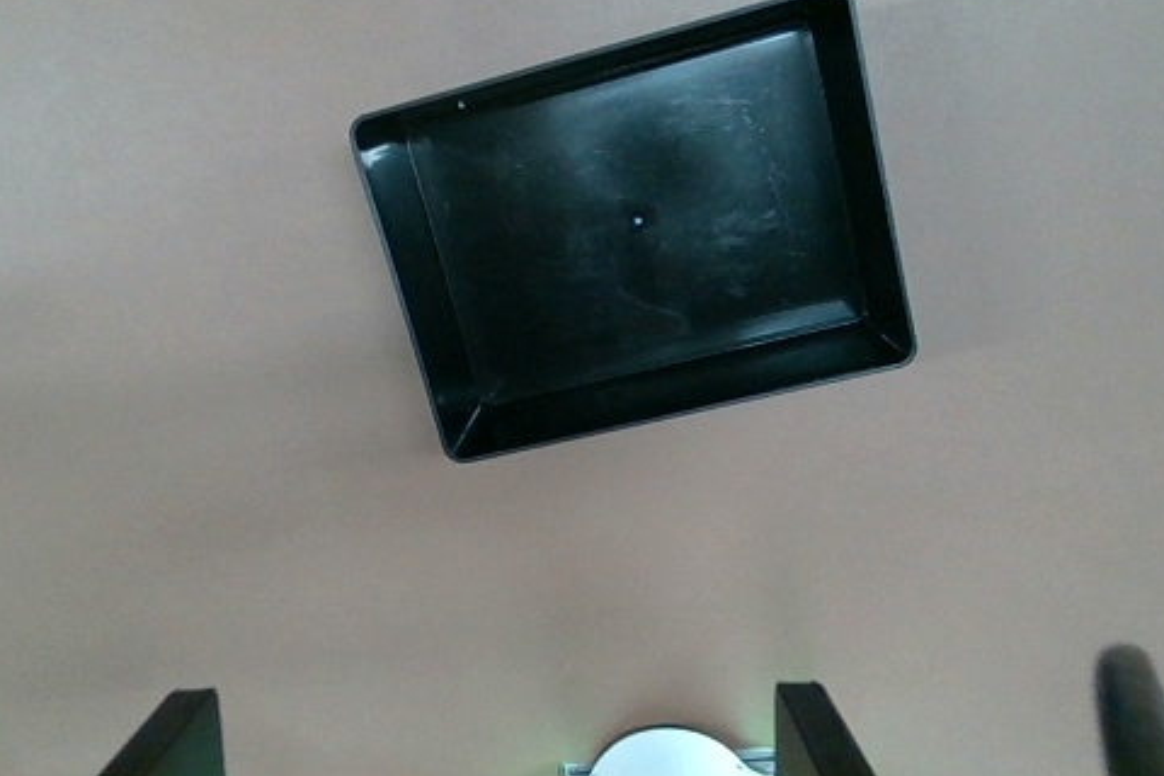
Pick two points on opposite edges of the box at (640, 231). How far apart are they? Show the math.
True span ≈ 33.2 cm
Endpoints: (399, 292), (881, 172)
Apparent span = √((881 − 399)² + (292 − 172)²) = 497 px
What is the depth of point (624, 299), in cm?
70.9
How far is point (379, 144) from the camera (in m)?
0.651
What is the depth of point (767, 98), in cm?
65.9
